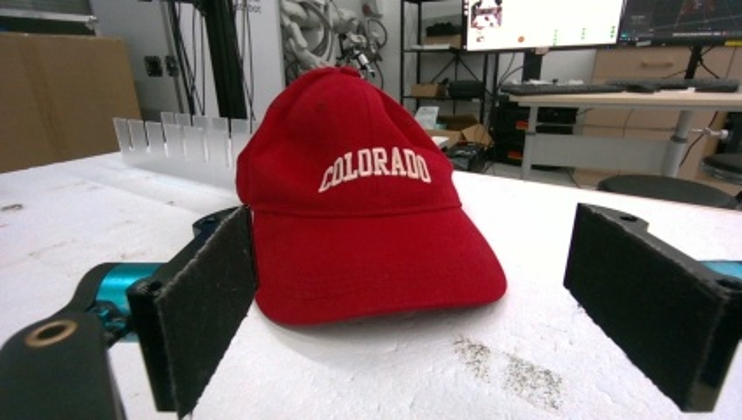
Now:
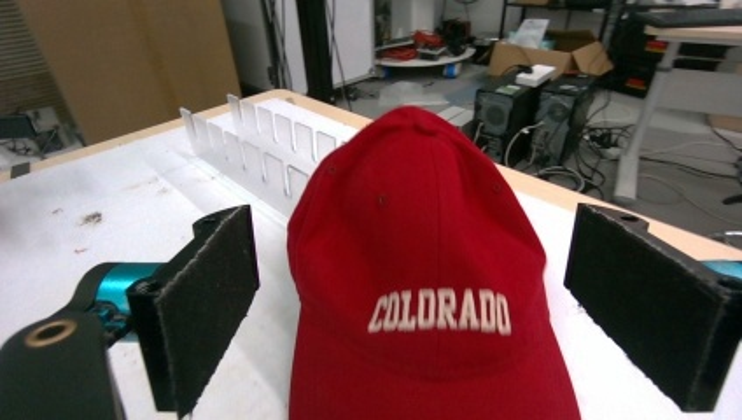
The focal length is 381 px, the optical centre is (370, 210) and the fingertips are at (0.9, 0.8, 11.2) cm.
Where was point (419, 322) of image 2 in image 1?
[360, 172]
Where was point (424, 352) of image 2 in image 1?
[367, 195]
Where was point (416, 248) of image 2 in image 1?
[352, 126]
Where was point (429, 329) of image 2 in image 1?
[368, 176]
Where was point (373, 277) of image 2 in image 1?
[319, 158]
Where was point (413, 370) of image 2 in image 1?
[360, 210]
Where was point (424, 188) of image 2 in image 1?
[353, 93]
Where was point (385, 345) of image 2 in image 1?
[334, 198]
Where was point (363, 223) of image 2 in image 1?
[307, 126]
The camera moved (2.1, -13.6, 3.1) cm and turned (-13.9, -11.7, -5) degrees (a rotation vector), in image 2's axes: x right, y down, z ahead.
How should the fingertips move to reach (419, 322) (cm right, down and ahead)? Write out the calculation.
Same point in image 1: (360, 172)
Lens distortion: small
With the camera's turn undone = (360, 172) rotated by (13.9, 11.7, 5) degrees = (448, 75)
Disparity in y = 75 - 322 = -247 px
Pixels from centre = 75 - 210 = -135 px
Depth = (focal length * move down - pixels from centre * move ahead) / disparity = (381 * (-13.6) - (-135) * 3.1) / (-247) = (-5181.6 - (-418.5)) / (-247) = -4763.1 / (-247) = 19.3 cm
Right of the camera = (x - centre x) * depth / focal length = (419 - 370) * 19.3 / 381 = 2.5 cm
Down from the camera = (y - centre y) * depth / focal length = (322 - 210) * 19.3 / 381 = 5.7 cm
From the fingertips = (right, down, depth) - fingertips = (2.5, 5.7, 19.3) - (0.9, 0.8, 11.2) = (1.6, 4.9, 8.1) cm
If I closed now, would that point be between the fingertips? no
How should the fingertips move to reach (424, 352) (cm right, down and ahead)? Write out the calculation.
Same point in image 1: (367, 195)
Lens distortion: small
With the camera's turn undone = (367, 195) rotated by (13.9, 11.7, 5) degrees = (453, 101)
Disparity in y = 101 - 352 = -251 px
Pixels from centre = 101 - 210 = -109 px
Depth = (focal length * move down - pixels from centre * move ahead) / disparity = (381 * (-13.6) - (-109) * 3.1) / (-251) = (-5181.6 - (-337.9)) / (-251) = -4843.7 / (-251) = 19.3 cm
Right of the camera = (x - centre x) * depth / focal length = (424 - 370) * 19.3 / 381 = 2.7 cm
Down from the camera = (y - centre y) * depth / focal length = (352 - 210) * 19.3 / 381 = 7.2 cm
From the fingertips = (right, down, depth) - fingertips = (2.7, 7.2, 19.3) - (0.9, 0.8, 11.2) = (1.8, 6.4, 8.1) cm
If I closed now, would that point be between the fingertips? no
